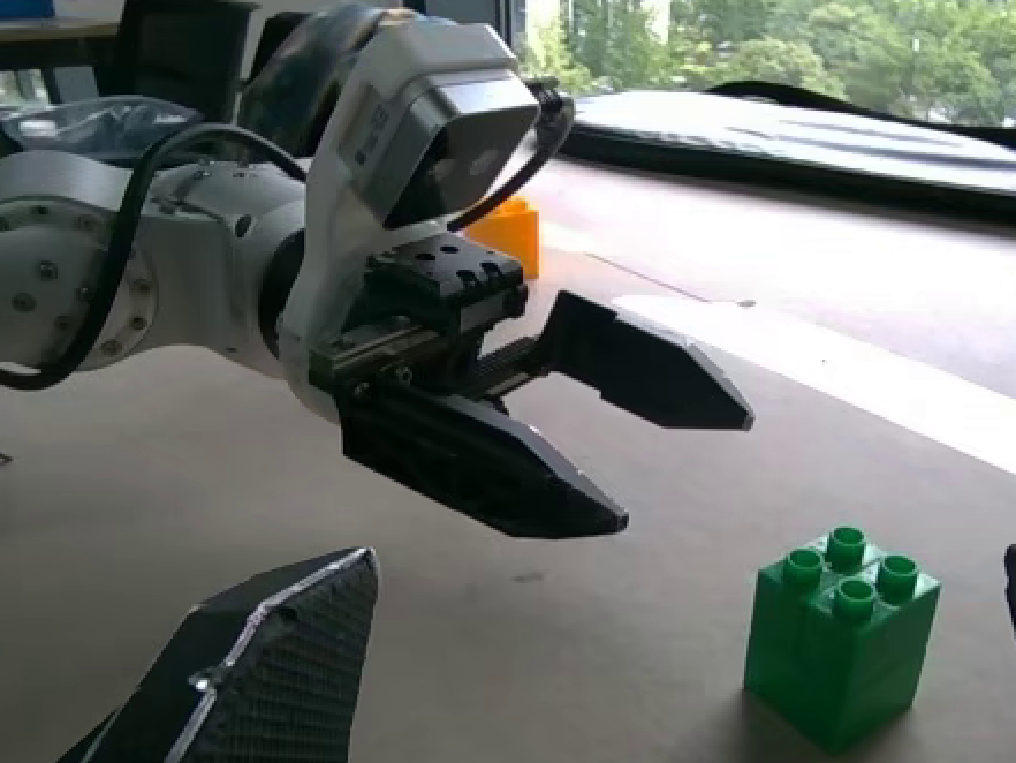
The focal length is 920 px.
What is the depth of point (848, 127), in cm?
81.6
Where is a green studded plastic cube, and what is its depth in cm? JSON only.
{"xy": [844, 609], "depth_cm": 20.1}
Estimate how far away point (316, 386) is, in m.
0.24
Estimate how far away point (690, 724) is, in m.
0.23
